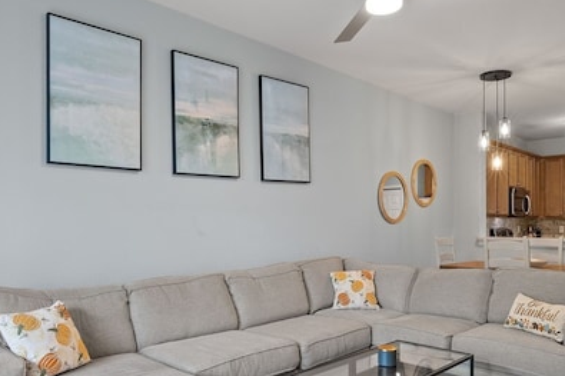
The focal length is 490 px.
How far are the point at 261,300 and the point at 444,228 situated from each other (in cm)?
370

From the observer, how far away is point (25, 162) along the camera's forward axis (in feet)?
9.34

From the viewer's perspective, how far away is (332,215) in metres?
4.81

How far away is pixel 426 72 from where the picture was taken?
4869mm

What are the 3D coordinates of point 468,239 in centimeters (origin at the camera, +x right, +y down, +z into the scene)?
(248, 69, 641)

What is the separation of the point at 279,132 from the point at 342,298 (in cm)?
152

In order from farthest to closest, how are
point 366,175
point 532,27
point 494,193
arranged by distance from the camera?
1. point 494,193
2. point 366,175
3. point 532,27

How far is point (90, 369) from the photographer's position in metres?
2.40

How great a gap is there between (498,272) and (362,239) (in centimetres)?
167

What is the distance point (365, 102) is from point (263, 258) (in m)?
2.16

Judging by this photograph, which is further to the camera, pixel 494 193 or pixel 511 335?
pixel 494 193

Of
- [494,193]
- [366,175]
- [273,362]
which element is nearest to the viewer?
[273,362]

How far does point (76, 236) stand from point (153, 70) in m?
1.25

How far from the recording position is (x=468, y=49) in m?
4.21

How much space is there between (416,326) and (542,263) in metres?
1.97

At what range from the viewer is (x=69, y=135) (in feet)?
9.86

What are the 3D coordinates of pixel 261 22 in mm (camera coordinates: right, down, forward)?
(-158, -1241, 3779)

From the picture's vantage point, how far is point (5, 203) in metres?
2.76

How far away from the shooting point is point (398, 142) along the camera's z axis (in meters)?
5.70

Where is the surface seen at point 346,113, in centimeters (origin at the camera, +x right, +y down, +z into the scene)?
(66, -75, 503)

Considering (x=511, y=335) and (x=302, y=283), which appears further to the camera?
(x=302, y=283)

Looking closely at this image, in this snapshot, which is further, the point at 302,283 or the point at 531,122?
the point at 531,122

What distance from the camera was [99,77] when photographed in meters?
3.15
